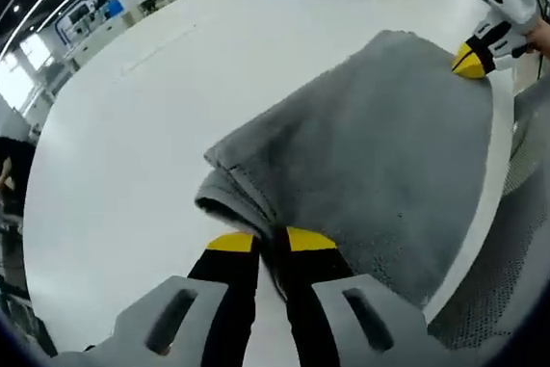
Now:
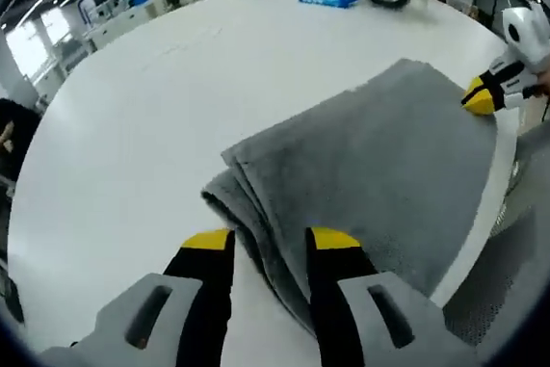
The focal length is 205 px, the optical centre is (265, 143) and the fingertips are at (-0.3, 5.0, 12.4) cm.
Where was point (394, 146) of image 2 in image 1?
[387, 124]
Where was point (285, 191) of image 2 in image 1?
[276, 188]
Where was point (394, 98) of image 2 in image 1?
[379, 72]
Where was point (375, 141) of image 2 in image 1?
[364, 121]
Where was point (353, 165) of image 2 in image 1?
[343, 151]
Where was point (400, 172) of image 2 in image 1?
[396, 152]
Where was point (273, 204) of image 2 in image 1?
[268, 203]
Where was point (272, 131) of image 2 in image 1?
[253, 123]
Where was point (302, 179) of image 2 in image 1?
[292, 174]
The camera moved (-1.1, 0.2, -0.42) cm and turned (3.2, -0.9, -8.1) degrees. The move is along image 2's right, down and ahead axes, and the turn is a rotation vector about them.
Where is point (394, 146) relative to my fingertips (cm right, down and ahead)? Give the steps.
Same point in image 1: (387, 124)
Lens distortion: too large to triangulate
Depth ≈ 15.7 cm
Right of the camera ≈ 11.6 cm
Down from the camera ≈ 0.3 cm
Offset = (right, down, depth) − fingertips = (11.6, 0.3, 15.7) − (-0.3, 5.0, 12.4) = (11.9, -4.7, 3.3) cm
Between the fingers? no
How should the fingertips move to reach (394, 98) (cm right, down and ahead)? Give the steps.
Same point in image 1: (379, 72)
Lens distortion: too large to triangulate
Depth ≈ 19.1 cm
Right of the camera ≈ 14.3 cm
Down from the camera ≈ -5.0 cm
Offset = (right, down, depth) − fingertips = (14.3, -5.0, 19.1) − (-0.3, 5.0, 12.4) = (14.6, -10.0, 6.7) cm
Between the fingers? no
